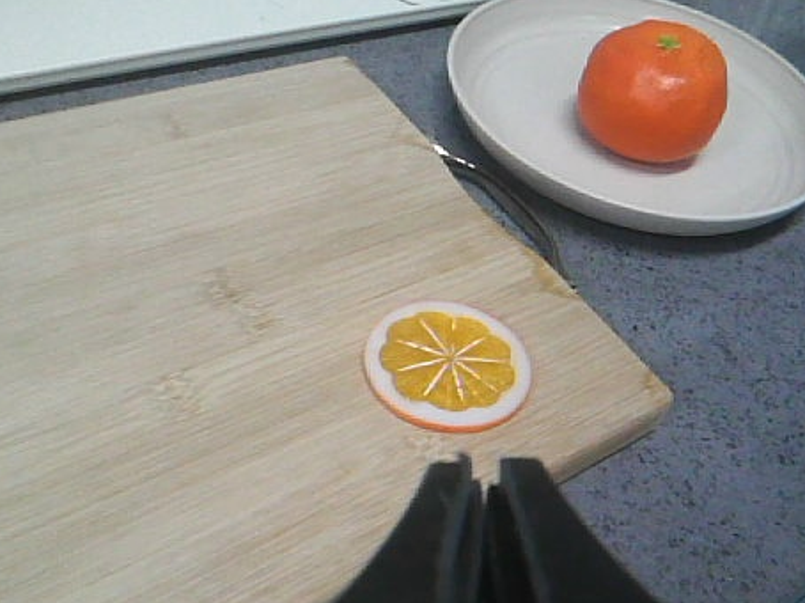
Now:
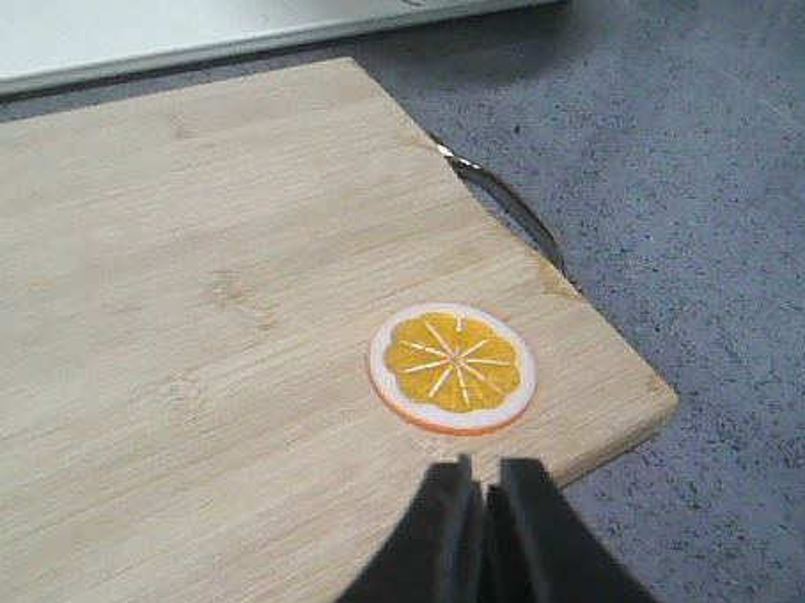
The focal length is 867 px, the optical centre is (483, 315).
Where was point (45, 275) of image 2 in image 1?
[41, 275]
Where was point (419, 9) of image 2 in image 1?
[415, 8]
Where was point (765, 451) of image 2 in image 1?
[759, 448]
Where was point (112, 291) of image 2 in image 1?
[108, 291]
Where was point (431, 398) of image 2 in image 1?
[426, 396]
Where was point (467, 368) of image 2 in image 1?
[462, 366]
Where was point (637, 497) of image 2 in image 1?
[632, 494]
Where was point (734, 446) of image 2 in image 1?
[729, 443]
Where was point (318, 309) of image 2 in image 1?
[313, 308]
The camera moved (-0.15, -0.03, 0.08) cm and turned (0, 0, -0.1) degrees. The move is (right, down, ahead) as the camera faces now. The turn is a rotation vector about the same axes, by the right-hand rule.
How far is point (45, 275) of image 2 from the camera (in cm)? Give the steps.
Match in image 1: (41, 275)
Lens distortion: small
Without the rotation = (41, 275) rotated by (0, 0, 0.1) degrees = (41, 274)
Disparity in x = 41 − 45 = -4 px, too small to triangulate
Estimated depth ≈ 30.2 cm
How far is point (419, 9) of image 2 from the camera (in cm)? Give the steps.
Match in image 1: (415, 8)
Lens distortion: small
Without the rotation = (415, 8) rotated by (0, 0, 0.1) degrees = (416, 8)
Disparity in x = 416 − 419 = -3 px, too small to triangulate
Estimated depth ≈ 47.4 cm
